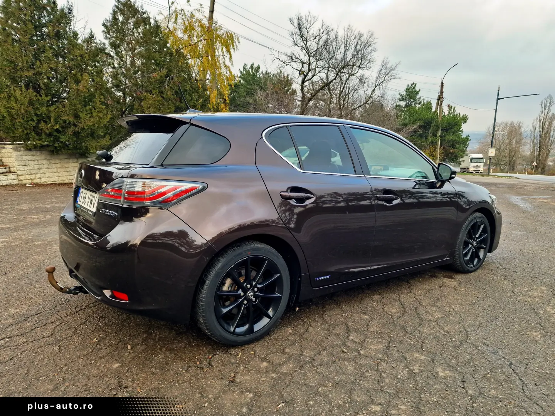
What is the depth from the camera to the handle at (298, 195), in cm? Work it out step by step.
Opposite edges: (280, 195), (313, 197)
Real size across the view ≈ 20.6 cm
Apparent size = √((313 - 280)² + (197 - 195)²) = 33 px
Focal length ≈ 370 px
Depth = focal length · real size / apparent size = 370 · 20.6 / 33 = 231.0 cm
